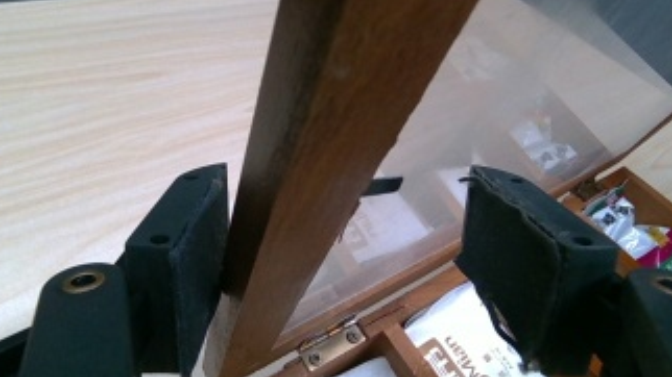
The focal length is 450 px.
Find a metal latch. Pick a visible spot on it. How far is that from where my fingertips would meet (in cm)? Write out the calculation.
Where the fingertips would meet: pixel (349, 207), depth ≈ 11.4 cm
Metal latch: pixel (343, 338), depth ≈ 15.8 cm
Forward = object depth − fingertip depth = 15.8 − 11.4 = 4.4 cm
Right of the fingertips ≈ 0.2 cm
Down from the fingertips ≈ 4.9 cm
Total distance = √(forward² + right² + down²) = √(4.4² + 0.2² + 4.9²) = 6.6 cm
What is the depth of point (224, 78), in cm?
32.4
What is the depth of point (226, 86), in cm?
31.8
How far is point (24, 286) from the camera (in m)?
0.20
